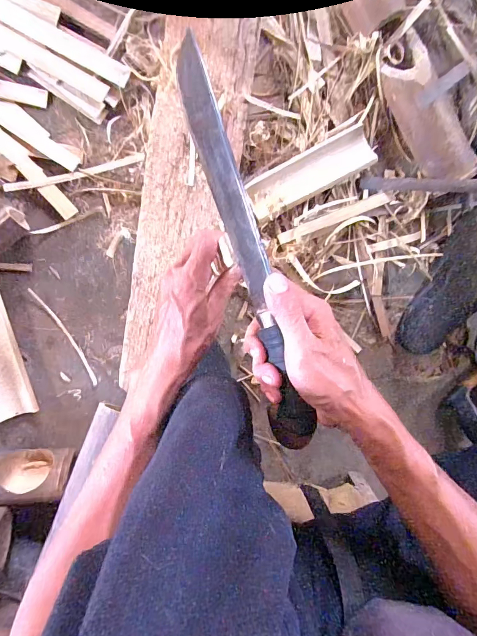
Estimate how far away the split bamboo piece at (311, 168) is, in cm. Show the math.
Edge pixels: (252, 204), (368, 143)
Actual size across the line of sight ≈ 18.1 cm
Size in pixels = sqrt((368 - 252)^2 + (204 - 143)^2) = 131 px
Focal length ≈ 370 px
Distance = focal length * actual size / size in pixels = 370 * 18.1 / 131 = 51.1 cm
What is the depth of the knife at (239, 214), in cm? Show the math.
Edge pixels: (178, 50), (300, 447)
Actual size across the line of sight ≈ 32.1 cm
Size in pixels = sqrt((300 - 178)^2 + (447 - 50)^2) = 415 px
Distance = focal length * actual size / size in pixels = 370 * 32.1 / 415 = 28.6 cm
